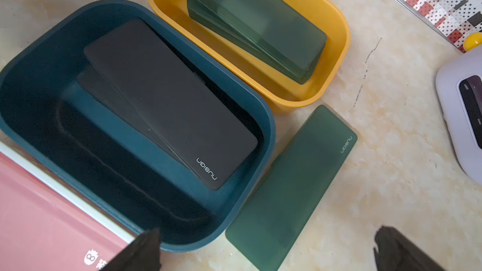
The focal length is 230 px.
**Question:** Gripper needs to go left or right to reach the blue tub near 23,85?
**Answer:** left

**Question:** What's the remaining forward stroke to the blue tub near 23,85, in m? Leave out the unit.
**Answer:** 0.15

